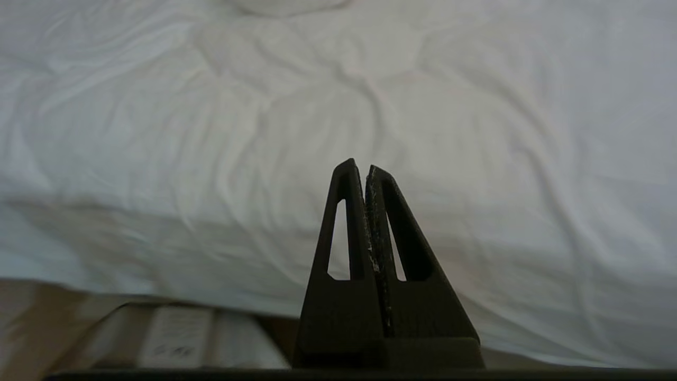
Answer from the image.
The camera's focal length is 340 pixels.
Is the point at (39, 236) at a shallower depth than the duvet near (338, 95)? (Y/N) N
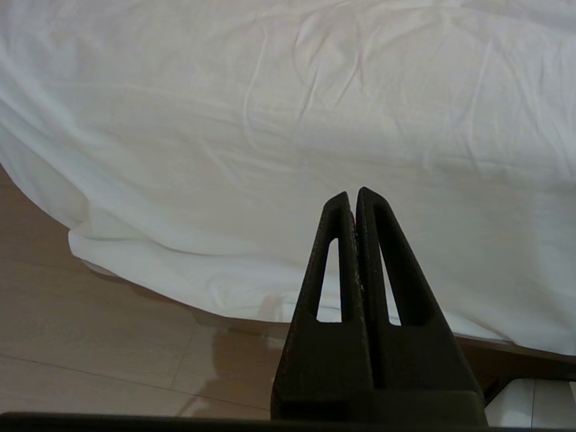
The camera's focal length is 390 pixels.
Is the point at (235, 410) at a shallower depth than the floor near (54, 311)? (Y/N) Y
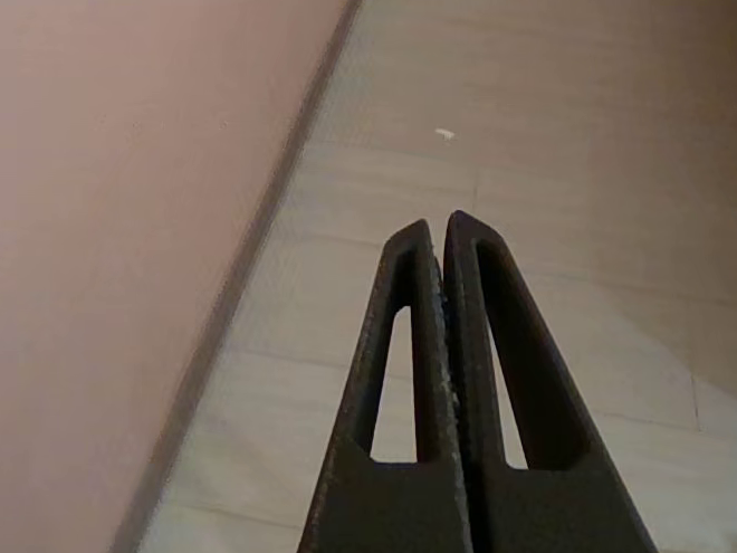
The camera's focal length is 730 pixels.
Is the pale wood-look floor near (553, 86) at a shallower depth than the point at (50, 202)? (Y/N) N
